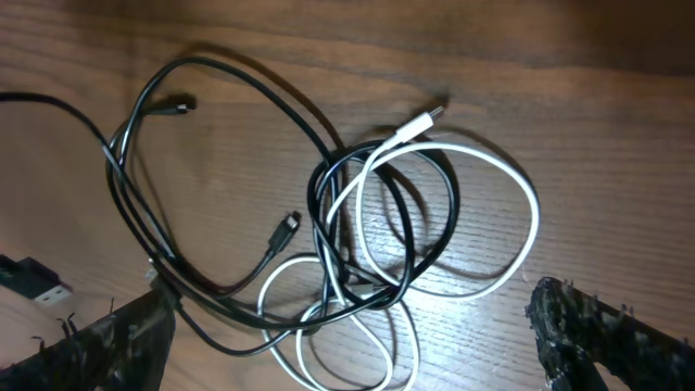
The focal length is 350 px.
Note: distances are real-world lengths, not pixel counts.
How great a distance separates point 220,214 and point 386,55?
15.1 cm

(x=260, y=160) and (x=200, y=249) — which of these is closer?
(x=260, y=160)

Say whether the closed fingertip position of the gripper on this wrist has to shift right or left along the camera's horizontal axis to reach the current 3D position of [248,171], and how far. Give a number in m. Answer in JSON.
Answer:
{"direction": "left", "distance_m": 0.061}

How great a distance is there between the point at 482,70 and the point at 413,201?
2.80 inches

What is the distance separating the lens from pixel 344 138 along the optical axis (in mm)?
191

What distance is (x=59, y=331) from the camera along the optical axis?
39.1 cm

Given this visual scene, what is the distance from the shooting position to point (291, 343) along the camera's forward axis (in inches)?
10.00

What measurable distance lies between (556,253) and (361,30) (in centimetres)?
14.3

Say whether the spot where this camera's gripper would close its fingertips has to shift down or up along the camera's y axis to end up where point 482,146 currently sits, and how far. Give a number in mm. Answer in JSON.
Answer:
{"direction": "up", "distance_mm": 57}

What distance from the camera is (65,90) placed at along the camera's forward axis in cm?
26.8

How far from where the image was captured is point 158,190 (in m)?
0.260

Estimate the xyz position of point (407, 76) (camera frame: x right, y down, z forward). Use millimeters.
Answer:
(30, -56, 169)

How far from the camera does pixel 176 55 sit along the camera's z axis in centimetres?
21.8

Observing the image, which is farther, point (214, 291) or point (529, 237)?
point (214, 291)

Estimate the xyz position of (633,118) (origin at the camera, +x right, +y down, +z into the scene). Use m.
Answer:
(0.117, -0.030, 0.141)

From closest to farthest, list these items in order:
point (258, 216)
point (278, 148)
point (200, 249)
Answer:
point (278, 148)
point (258, 216)
point (200, 249)

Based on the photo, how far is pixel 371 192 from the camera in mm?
195

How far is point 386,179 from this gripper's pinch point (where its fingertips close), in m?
0.100

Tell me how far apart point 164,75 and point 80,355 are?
19.9 cm

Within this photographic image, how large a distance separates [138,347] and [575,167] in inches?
6.78

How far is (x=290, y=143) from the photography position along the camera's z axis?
0.205 meters

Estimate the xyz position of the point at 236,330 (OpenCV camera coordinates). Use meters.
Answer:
(-0.084, 0.107, 0.274)

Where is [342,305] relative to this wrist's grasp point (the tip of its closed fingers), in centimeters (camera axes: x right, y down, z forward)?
(-0.1, 3.6, 12.9)

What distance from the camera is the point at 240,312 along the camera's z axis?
25.9 cm

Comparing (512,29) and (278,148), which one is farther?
(278,148)

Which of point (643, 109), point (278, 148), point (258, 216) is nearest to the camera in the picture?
point (643, 109)

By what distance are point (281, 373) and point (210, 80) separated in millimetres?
215
